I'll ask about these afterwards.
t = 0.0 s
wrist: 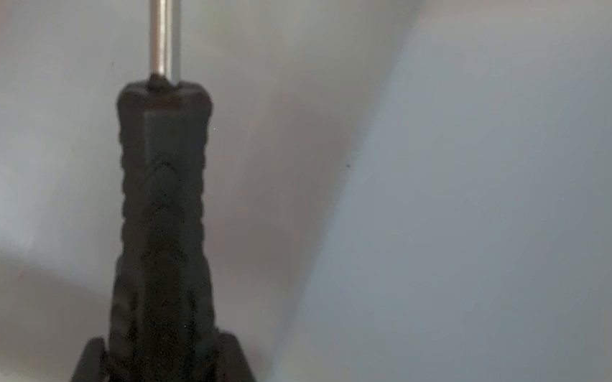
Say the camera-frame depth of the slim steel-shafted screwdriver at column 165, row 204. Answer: around 3.0 inches
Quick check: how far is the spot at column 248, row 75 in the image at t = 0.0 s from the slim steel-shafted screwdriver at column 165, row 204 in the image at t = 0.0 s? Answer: around 2.2 inches
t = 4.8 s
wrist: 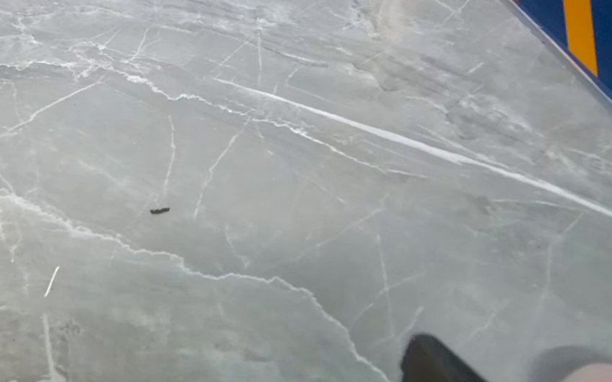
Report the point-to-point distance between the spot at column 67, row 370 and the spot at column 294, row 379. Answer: around 3.1 inches
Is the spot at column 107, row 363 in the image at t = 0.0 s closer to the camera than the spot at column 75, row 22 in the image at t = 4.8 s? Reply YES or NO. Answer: YES
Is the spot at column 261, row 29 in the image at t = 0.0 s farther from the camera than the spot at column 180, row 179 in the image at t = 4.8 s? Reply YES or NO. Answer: NO
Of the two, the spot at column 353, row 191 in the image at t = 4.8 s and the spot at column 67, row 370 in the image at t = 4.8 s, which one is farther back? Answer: the spot at column 353, row 191 in the image at t = 4.8 s
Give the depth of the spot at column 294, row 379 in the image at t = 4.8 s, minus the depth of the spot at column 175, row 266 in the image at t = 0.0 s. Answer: 4.2 inches
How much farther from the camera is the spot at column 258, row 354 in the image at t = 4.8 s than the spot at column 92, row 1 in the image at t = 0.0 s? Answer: 3.3 inches
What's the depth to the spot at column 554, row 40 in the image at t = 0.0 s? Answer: around 3.9 inches
